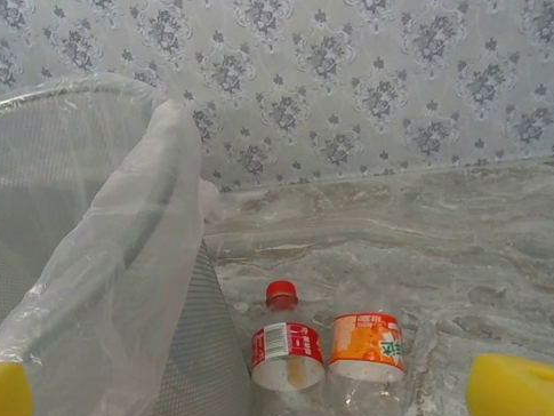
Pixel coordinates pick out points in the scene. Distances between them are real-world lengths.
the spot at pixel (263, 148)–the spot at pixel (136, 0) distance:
236 mm
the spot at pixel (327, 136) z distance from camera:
584 mm
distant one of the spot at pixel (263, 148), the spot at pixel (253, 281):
the spot at pixel (263, 148)
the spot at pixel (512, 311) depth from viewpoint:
422 mm
